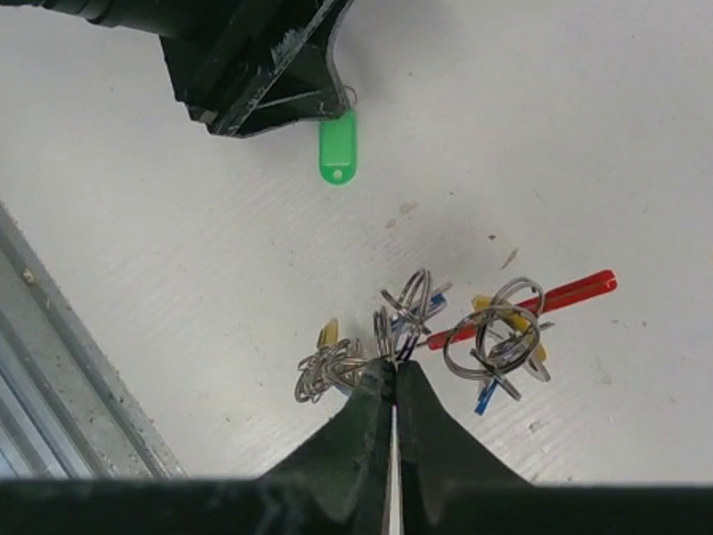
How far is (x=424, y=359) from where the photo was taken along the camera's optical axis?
1.177 feet

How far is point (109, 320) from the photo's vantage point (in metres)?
0.39

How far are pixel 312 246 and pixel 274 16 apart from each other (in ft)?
0.50

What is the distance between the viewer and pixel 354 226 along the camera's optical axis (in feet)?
1.23

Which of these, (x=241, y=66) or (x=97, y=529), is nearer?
(x=97, y=529)

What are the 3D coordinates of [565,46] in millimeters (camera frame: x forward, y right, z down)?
(365, 125, -131)

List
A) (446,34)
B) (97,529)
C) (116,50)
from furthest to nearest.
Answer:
1. (116,50)
2. (446,34)
3. (97,529)

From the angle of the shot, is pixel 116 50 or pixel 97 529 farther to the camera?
pixel 116 50

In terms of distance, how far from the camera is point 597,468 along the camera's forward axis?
13.41 inches

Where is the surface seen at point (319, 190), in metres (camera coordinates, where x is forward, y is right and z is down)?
(0.378, -0.022, -0.046)

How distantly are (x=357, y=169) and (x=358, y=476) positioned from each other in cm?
31.0

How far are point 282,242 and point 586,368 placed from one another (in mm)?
194

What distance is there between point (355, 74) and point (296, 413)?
0.679 feet

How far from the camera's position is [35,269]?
40.0 centimetres

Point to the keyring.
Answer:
(502, 328)

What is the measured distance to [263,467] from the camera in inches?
14.49

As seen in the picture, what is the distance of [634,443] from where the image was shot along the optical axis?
339 mm

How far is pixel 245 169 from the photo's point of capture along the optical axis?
0.39 meters
